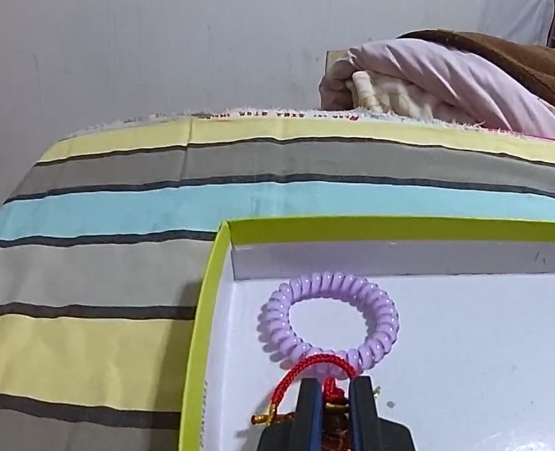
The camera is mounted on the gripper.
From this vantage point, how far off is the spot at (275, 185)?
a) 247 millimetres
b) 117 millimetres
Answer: a
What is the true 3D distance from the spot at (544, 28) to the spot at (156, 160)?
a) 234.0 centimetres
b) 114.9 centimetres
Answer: a
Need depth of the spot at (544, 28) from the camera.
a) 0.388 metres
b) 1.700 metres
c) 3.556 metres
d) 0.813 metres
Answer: b
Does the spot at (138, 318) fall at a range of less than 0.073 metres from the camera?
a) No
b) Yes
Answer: a
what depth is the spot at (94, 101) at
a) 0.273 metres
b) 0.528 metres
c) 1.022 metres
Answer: c
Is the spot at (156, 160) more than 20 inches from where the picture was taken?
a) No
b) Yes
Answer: a
